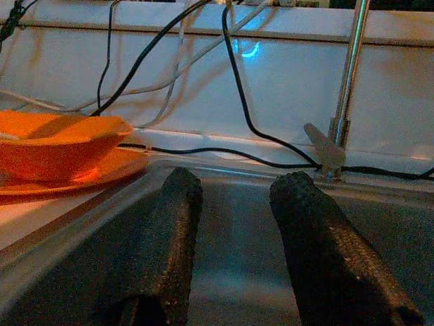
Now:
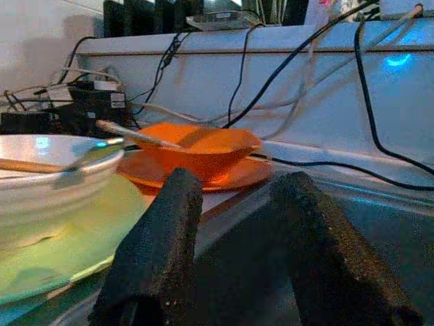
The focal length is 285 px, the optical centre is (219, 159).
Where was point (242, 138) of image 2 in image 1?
[111, 126]
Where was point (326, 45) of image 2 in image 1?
[197, 26]
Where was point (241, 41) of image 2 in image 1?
[105, 15]
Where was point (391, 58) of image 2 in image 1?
[258, 43]
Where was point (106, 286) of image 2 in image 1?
on the gripper
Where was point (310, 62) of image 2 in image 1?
[182, 43]
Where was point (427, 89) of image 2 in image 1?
[289, 74]
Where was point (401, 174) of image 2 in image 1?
[274, 155]
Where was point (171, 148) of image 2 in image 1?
[4, 141]
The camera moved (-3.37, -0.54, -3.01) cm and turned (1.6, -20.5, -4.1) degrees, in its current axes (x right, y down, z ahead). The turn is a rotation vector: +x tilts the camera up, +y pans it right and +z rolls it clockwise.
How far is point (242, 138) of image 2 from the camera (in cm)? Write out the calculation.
Same point in image 1: (111, 126)
Lens distortion: small
Corrected for the turn = (111, 126) rotated by (-1.6, 20.5, 4.1) degrees = (220, 132)
Shift in x = 220 - 242 = -22 px
Pixels from centre = 220 - 219 = 1 px
Depth = (focal length × move right - pixels from centre × move ahead) / shift = (285 × (-3.37) - 1 × (-3.01)) / (-22) = (-960.45 - (-3.01)) / (-22) = -957.44 / (-22) = 43.5 cm
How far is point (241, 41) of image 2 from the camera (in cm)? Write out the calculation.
Same point in image 1: (105, 15)
Lens distortion: small
Corrected for the turn = (105, 15) rotated by (-1.6, 20.5, 4.1) degrees = (222, 30)
Shift in x = 222 - 241 = -19 px
Pixels from centre = 222 - 219 = 3 px
Depth = (focal length × move right - pixels from centre × move ahead) / shift = (285 × (-3.37) - 3 × (-3.01)) / (-19) = (-960.45 - (-9.03)) / (-19) = -951.42 / (-19) = 50.1 cm
